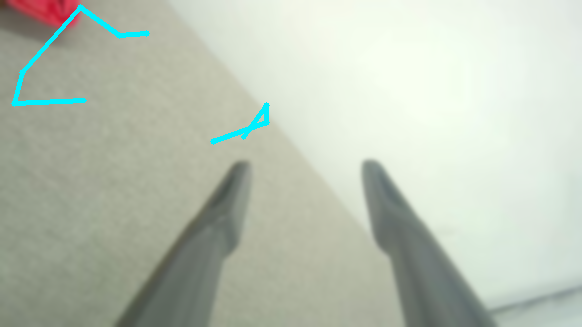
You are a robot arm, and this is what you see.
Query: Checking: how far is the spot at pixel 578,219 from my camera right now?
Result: 0.725 meters
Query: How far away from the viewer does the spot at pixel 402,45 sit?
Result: 0.532 meters
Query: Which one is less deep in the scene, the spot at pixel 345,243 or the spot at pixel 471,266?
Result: the spot at pixel 345,243
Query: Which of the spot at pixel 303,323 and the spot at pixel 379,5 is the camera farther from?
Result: the spot at pixel 379,5
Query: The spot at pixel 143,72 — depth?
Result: 0.266 meters
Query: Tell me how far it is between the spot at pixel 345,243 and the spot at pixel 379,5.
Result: 0.435 meters
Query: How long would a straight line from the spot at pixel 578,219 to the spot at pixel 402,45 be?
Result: 0.763 meters
